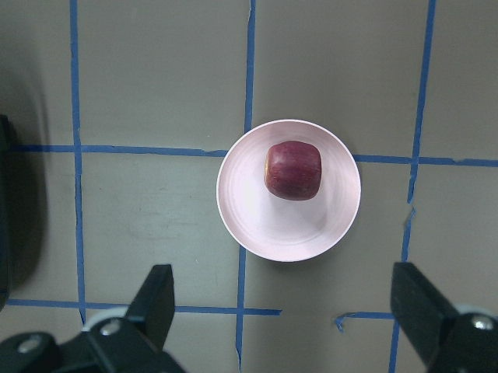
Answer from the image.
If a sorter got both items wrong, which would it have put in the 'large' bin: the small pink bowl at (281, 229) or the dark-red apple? the dark-red apple
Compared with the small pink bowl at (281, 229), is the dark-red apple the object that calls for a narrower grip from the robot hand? yes
